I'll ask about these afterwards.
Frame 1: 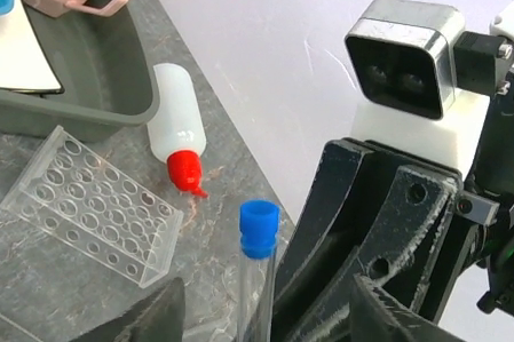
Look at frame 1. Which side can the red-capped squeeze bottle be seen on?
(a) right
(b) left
(b) left
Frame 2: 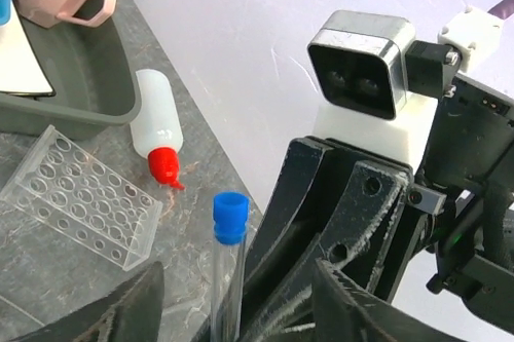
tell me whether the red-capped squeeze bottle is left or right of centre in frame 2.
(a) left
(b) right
(a) left
